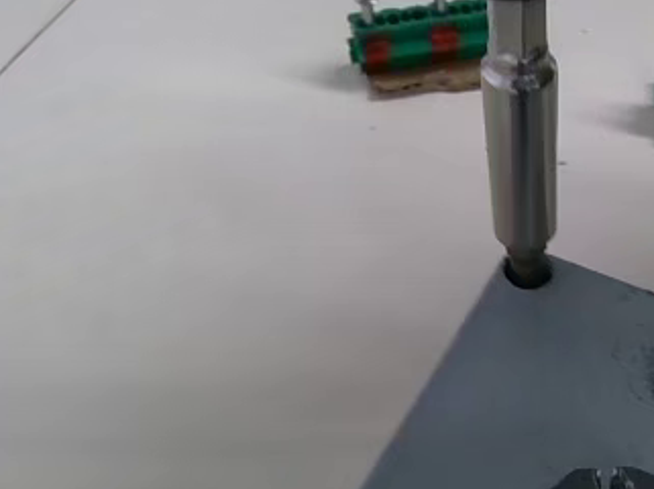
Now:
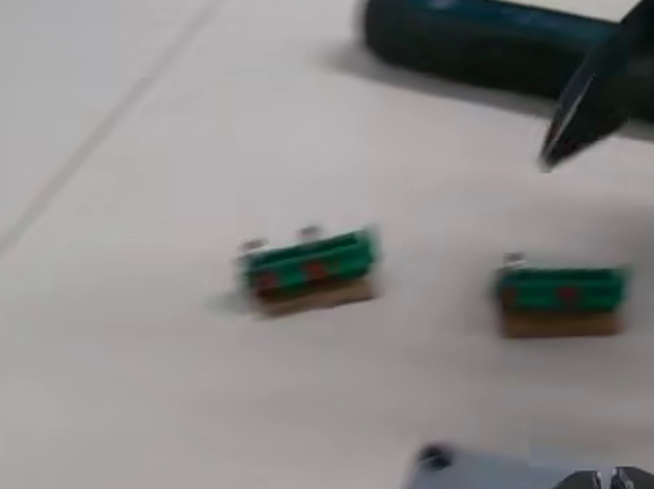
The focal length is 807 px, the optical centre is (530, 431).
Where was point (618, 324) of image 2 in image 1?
out of view
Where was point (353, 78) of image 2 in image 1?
out of view
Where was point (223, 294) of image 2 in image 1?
[323, 67]
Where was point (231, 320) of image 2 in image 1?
[330, 100]
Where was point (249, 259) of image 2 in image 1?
[358, 19]
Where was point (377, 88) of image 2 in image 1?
out of view
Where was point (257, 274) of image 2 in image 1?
[367, 39]
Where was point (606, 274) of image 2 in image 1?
out of view
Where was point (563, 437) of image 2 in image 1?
out of view
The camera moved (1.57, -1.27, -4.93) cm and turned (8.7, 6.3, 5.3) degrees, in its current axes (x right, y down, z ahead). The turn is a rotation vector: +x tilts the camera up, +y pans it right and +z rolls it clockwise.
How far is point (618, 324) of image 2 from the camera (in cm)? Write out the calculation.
Match in image 1: out of view, so can't triangulate
Estimated depth ≈ 28.2 cm
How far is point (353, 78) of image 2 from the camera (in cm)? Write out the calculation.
Match in image 1: out of view, so can't triangulate
Estimated depth ≈ 37.0 cm
